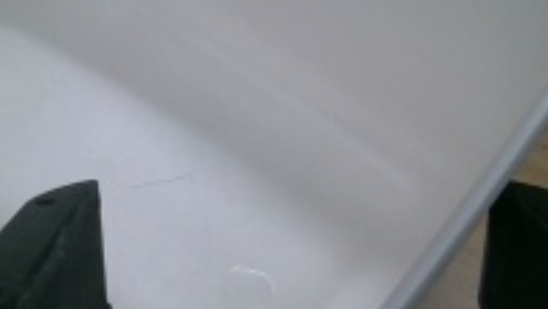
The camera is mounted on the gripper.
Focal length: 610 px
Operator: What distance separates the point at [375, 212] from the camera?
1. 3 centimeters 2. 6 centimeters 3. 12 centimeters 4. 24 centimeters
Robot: 4.
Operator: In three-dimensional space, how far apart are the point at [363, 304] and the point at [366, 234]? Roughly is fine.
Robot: 3 centimeters
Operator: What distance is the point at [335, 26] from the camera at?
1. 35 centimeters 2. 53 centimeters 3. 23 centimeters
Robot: 3.
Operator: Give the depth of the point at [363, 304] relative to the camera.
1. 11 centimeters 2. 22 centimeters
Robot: 2.
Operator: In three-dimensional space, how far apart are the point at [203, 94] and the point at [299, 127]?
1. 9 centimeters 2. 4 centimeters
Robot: 2.
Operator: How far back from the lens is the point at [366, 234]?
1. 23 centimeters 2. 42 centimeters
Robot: 1.
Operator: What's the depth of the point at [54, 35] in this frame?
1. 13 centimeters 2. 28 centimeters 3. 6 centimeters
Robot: 2.
